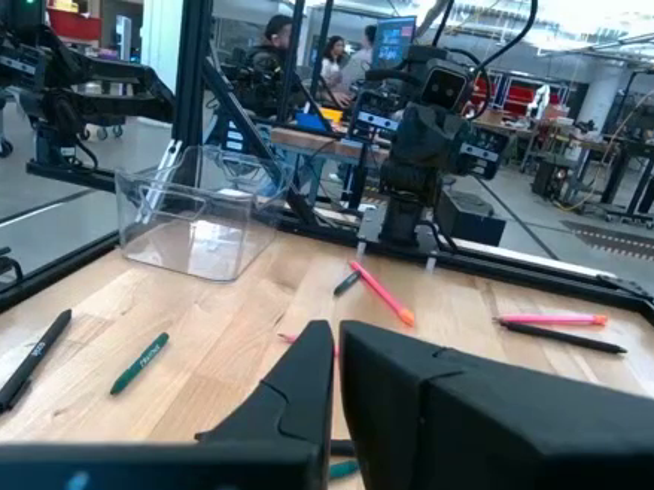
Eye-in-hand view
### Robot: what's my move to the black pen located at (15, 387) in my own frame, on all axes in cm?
left by 21; down by 14; forward by 19

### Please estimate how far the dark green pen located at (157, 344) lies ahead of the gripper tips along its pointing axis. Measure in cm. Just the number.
27

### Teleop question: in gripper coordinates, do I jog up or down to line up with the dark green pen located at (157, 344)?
down

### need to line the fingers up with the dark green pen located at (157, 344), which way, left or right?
left

